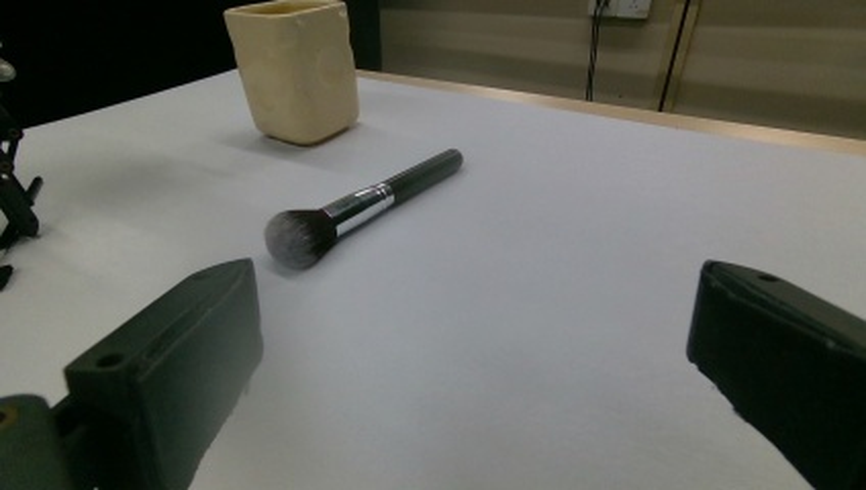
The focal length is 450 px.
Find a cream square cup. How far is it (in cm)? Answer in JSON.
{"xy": [286, 33], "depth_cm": 34.0}
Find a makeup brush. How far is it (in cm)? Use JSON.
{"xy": [305, 229], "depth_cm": 24.9}
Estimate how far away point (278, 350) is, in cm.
20.6
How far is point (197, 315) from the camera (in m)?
0.07
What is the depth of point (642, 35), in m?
1.29
